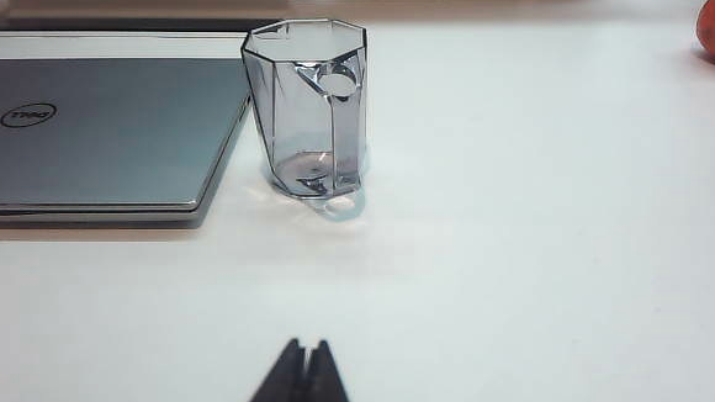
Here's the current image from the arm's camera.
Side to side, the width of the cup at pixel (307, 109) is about 7.0 cm.
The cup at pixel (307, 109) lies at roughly 32.9 cm from the camera.
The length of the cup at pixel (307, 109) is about 12.2 cm.
